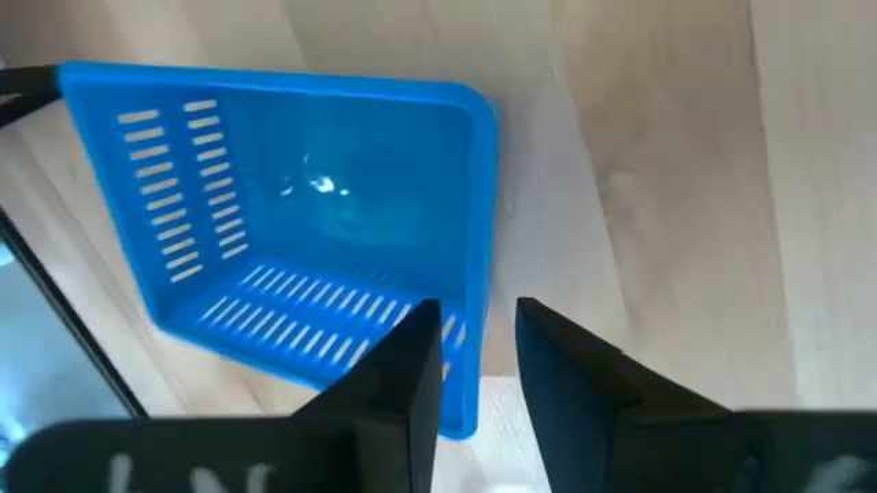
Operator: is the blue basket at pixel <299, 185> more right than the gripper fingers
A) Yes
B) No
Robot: B
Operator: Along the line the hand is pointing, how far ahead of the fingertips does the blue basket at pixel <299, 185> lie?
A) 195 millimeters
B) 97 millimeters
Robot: B
